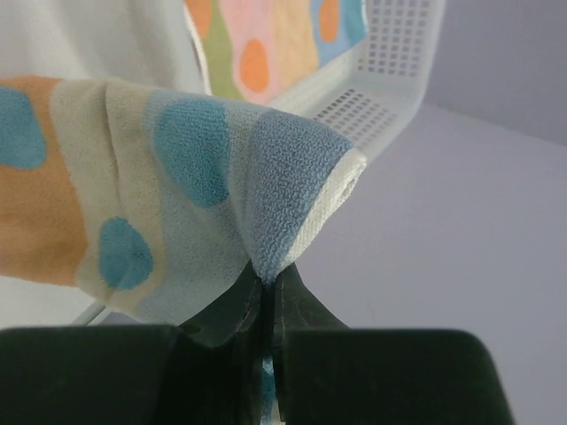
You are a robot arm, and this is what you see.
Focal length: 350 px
How far off is pixel column 166, row 71 from whoever took this picture? -> 27.0cm.
Depth estimate for pixel column 166, row 295, please. -> 15.4cm.
How far is pixel column 415, row 37 from where the picture was taken? -> 41.8cm.
Can you measure pixel column 415, row 37 to pixel column 161, row 129? -> 39.4cm.
Does pixel column 488, row 50 appear deeper in the image than pixel column 534, row 390? -> Yes.
Estimate the distance that separates pixel column 166, row 295 and pixel column 488, row 50. -> 44.7cm.
Quick one: depth of pixel column 161, row 129? -> 13.5cm.
Compute the depth of pixel column 215, row 49 in camera coordinates. -> 28.5cm.
